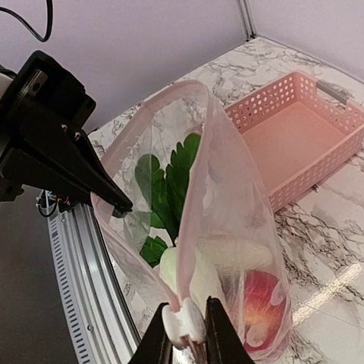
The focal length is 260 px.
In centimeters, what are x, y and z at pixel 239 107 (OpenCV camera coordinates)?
(11.3, -14.6, 49.5)

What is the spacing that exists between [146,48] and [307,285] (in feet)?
2.485

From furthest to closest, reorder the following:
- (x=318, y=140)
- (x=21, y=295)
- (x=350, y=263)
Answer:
(x=21, y=295) → (x=318, y=140) → (x=350, y=263)

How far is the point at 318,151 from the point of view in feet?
1.477

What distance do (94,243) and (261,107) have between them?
44.8cm

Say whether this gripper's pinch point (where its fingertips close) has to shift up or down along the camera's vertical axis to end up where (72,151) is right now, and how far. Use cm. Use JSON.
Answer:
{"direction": "up", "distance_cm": 6.8}

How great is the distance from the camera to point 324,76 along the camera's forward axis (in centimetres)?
56.3

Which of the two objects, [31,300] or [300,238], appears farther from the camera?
[31,300]

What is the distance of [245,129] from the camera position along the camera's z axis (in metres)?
0.537

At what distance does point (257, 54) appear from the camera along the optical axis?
0.711 meters

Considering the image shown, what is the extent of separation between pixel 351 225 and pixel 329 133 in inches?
7.95

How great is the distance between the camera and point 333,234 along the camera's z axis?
1.181 feet

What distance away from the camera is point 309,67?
602mm

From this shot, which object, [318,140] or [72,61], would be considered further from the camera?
[72,61]

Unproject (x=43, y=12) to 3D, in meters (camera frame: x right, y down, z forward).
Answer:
(-0.381, -0.462, 0.540)

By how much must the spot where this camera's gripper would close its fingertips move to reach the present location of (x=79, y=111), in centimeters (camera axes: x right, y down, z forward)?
(-7.6, -10.2, 8.2)

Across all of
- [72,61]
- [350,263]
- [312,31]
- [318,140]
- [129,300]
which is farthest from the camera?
[72,61]

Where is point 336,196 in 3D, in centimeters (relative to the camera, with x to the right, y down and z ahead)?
(26.2, 2.5, 39.1)

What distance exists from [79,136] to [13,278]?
58.1 centimetres

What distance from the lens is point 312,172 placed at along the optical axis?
1.232ft

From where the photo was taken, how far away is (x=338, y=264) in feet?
1.086

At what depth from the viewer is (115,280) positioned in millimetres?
448

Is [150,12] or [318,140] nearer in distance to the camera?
[318,140]

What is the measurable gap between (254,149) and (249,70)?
1.001ft

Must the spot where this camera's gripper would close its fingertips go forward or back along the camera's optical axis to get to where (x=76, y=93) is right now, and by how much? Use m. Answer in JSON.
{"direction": "forward", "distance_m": 0.076}

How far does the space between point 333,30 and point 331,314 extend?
0.636 m

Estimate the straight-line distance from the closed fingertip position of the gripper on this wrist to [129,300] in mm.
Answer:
368
